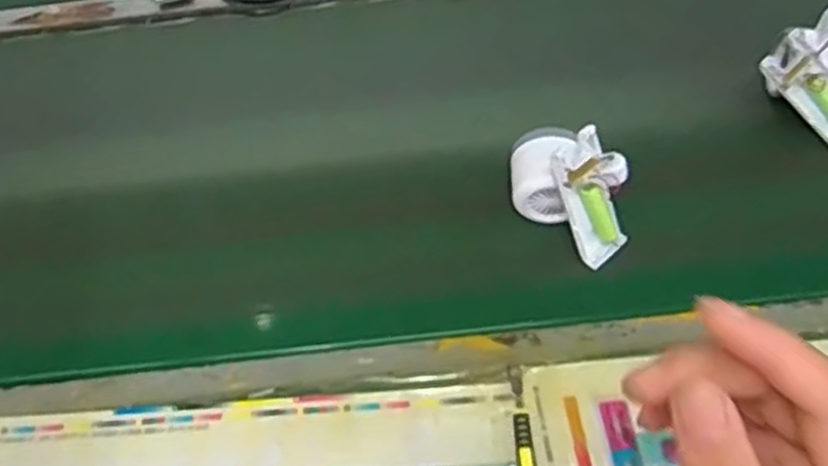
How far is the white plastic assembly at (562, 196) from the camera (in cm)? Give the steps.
Edge pixels: (590, 125), (591, 270)
Actual span ≈ 10.9 cm
Span in pixels = √((591 - 590)² + (270 - 125)²) = 145 px
Focal length ≈ 760 px
Depth = focal length × actual span / span in pixels = 760 × 10.9 / 145 = 57.1 cm
